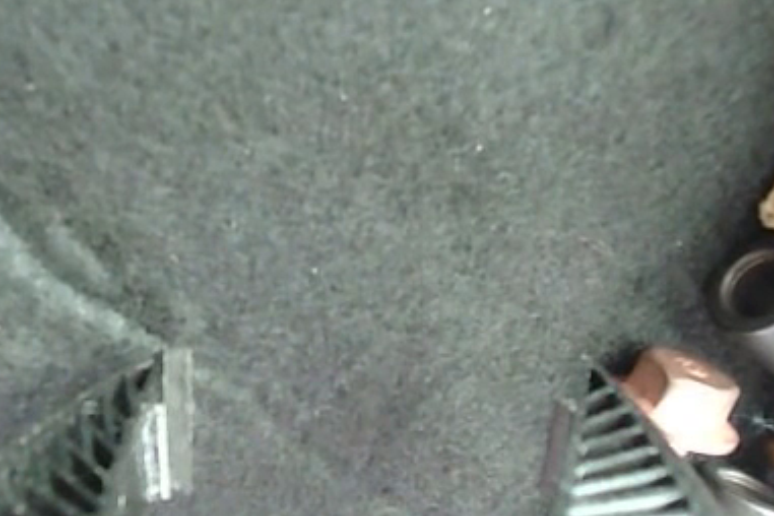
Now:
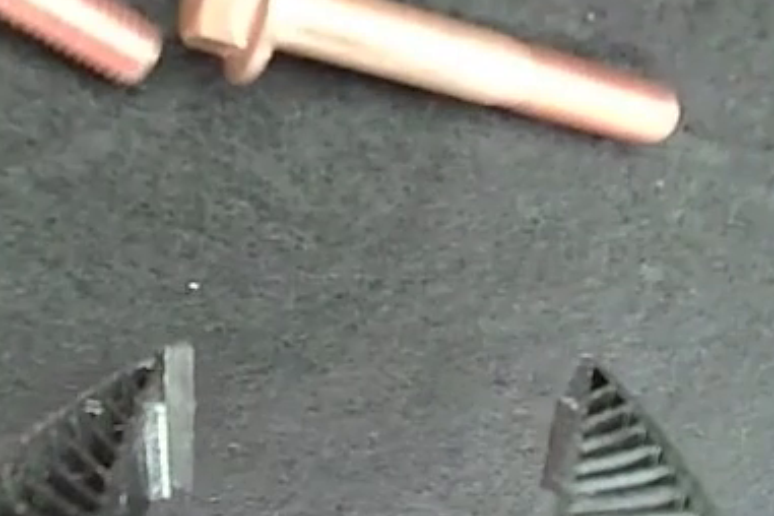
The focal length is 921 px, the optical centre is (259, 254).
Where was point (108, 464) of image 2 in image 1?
on the gripper
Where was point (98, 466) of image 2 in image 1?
on the gripper
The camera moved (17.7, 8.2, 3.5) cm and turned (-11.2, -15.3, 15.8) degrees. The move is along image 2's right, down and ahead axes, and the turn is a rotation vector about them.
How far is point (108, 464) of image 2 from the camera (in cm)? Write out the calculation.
Match in image 1: it moves with the camera, so can't triangulate
Depth ≈ 10.8 cm
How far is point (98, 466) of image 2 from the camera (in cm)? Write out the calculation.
Match in image 1: it moves with the camera, so can't triangulate
Depth ≈ 10.7 cm
